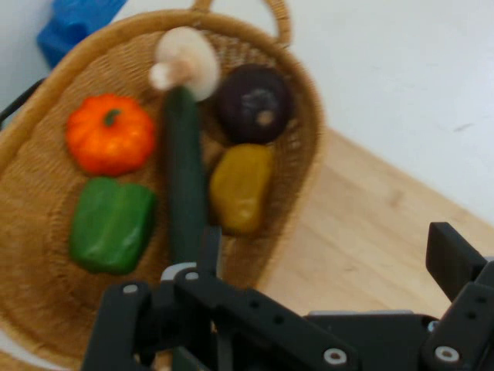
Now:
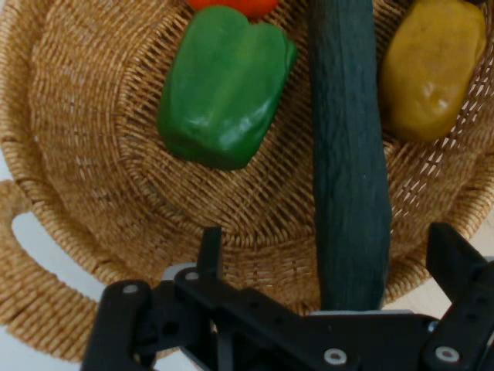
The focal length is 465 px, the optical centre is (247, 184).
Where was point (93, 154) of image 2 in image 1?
[31, 280]
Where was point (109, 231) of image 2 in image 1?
[46, 329]
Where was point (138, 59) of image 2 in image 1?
[57, 210]
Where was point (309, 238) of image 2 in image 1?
hidden
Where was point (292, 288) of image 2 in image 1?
hidden
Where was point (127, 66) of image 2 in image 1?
[50, 216]
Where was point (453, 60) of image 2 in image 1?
[248, 183]
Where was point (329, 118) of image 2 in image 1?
[174, 232]
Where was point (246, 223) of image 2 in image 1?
hidden
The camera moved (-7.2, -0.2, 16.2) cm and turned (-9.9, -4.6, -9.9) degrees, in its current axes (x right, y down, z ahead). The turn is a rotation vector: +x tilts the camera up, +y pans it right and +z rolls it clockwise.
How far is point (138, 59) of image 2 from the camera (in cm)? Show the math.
Match in image 1: (57, 210)
Lens distortion: small
With the camera's turn undone = (57, 210) rotated by (9.9, 4.6, 9.9) degrees = (103, 101)
Shift in y = 101 − 59 = 42 px
Pixels from centre = 101 − 184 = -83 px
Depth = (focal length × move down − pixels from centre × move ahead) ÷ shift = (465 × (-0.2) − (-83) × 16.2) ÷ 42 = (-93 − (-1344.6)) ÷ 42 = 1251.6 ÷ 42 = 29.8 cm
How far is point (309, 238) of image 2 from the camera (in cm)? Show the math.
Match in image 1: hidden, so can't triangulate
Depth ≈ 28.6 cm
